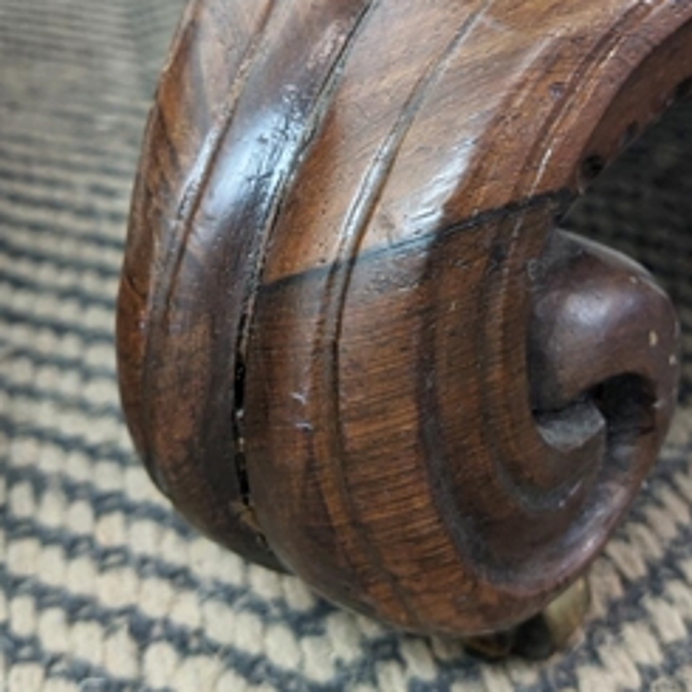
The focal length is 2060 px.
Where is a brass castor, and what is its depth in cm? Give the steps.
Location: (540, 628)
Edge pixels: (475, 653), (591, 600)
Size in pixels = √((591 − 475)² + (653 − 600)²) = 128 px
Physical size ≈ 2.0 cm
Distance = focal length × physical size / size in pixels = 2060 × 2.0 / 128 = 32.2 cm
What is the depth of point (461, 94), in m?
0.285
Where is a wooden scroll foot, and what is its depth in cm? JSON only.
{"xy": [442, 204], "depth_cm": 28.0}
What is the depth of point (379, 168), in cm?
28.5
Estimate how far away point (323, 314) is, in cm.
28.5
